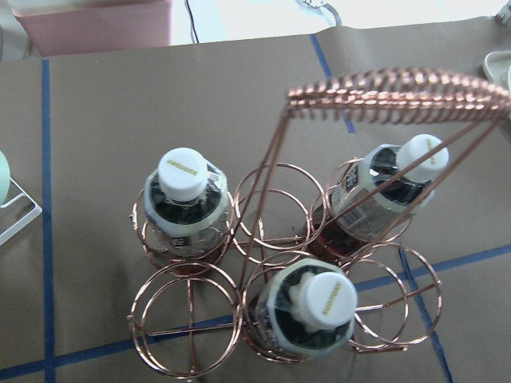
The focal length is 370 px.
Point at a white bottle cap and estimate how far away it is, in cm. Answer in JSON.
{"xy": [184, 167], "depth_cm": 22.8}
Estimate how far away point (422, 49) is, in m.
0.620
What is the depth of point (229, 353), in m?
0.373
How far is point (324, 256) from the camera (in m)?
0.421
